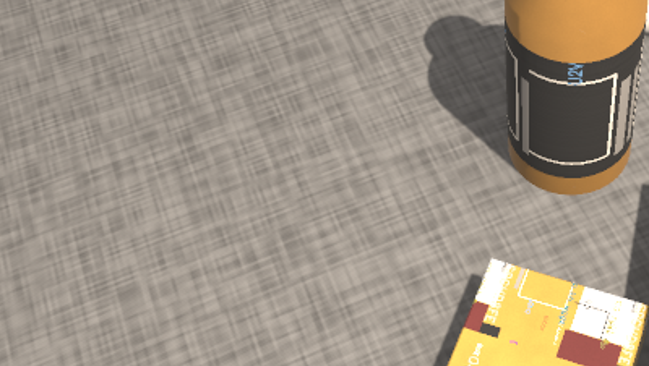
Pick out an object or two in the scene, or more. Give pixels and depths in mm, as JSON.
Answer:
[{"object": "bottle", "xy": [575, 38], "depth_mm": 452}]

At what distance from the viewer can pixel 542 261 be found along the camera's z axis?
20.87 inches

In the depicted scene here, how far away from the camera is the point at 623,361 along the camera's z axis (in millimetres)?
463

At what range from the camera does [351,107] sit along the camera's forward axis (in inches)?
23.62

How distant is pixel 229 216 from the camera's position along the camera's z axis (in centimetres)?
57.2

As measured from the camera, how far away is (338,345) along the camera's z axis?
522mm

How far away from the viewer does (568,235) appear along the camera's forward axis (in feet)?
1.76

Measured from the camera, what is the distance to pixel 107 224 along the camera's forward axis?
580mm

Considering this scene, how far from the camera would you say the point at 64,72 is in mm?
644
